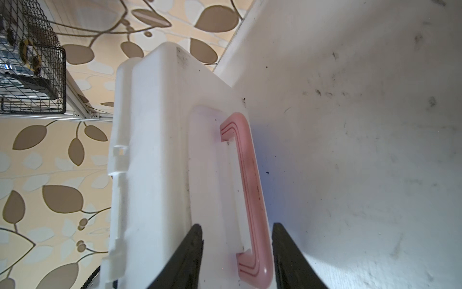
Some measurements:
To center the gripper on the pink handle, go left or right? Answer in a sentence. -> It's right for the pink handle.
To aim the TCP right at the pink handle, is that up or down in the image? Tell me briefly. -> Down, in the camera frame.
